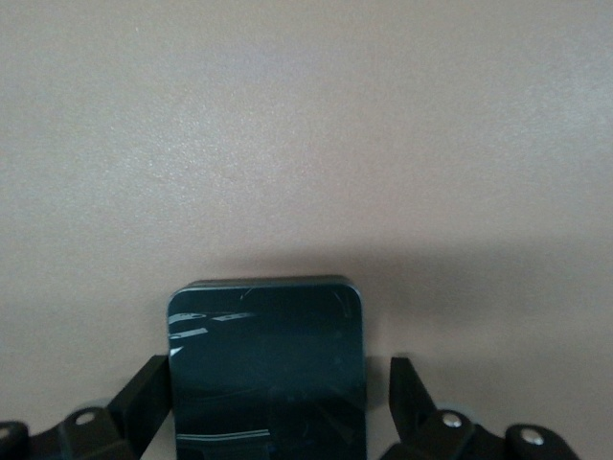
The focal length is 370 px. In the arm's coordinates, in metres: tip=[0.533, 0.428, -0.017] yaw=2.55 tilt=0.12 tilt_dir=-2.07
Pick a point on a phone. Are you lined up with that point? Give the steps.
Phone: at (266, 354)
Spot straight below the gripper: (284, 366)
Error right in the image ≈ -0.005 m
Error up in the image ≈ 0.015 m
Image right, in the arm's axes = (cos(yaw), sin(yaw)) = (cos(2.55), sin(2.55)) = (-0.830, 0.558)
Image up, in the arm's axes = (-sin(yaw), cos(yaw)) = (-0.558, -0.830)
Move = error right × image right + error up × image up = -0.005 × (-0.830, 0.558) + 0.015 × (-0.558, -0.830) = (-0.004, -0.015) m
Target = tip + move = (0.533, 0.428) + (-0.004, -0.015) = (0.529, 0.413) m
Distance to move = √((-0.004)² + (-0.015)²) = 0.016 m
Lined up (within 0.02 m)? 0.016 < 0.02, so yes
